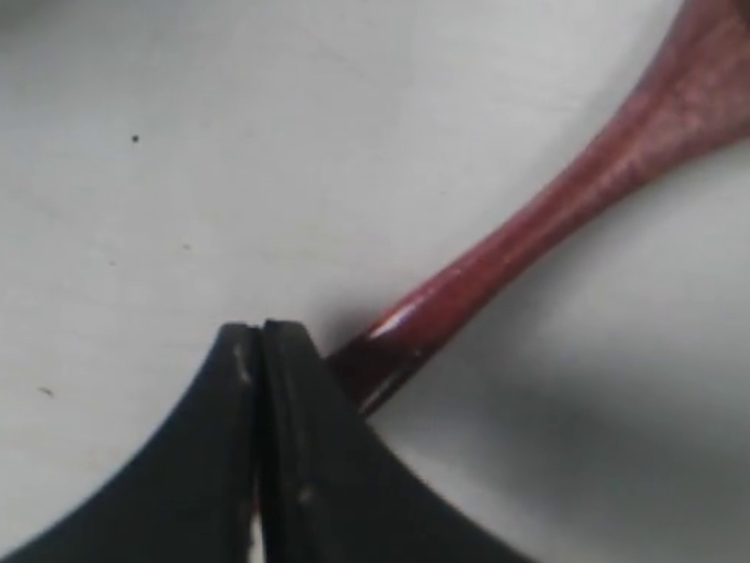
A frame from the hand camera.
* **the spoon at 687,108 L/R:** right
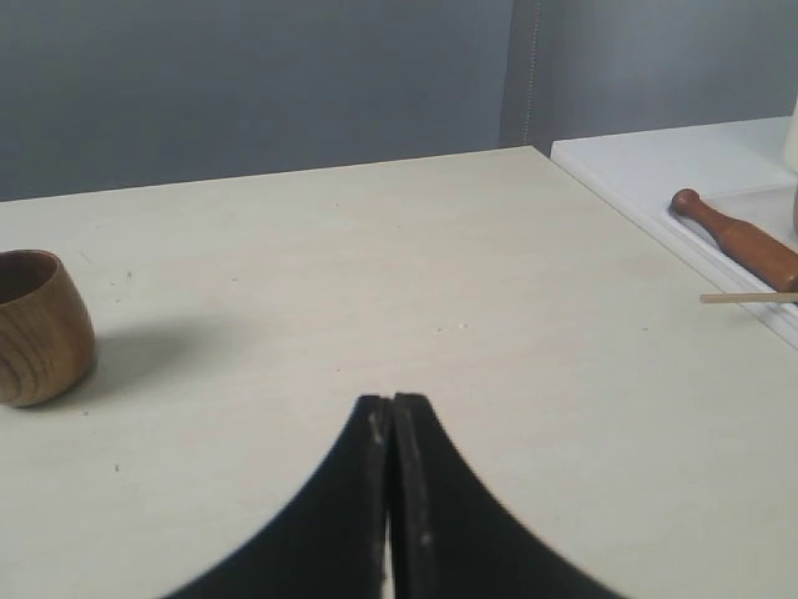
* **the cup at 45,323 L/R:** left
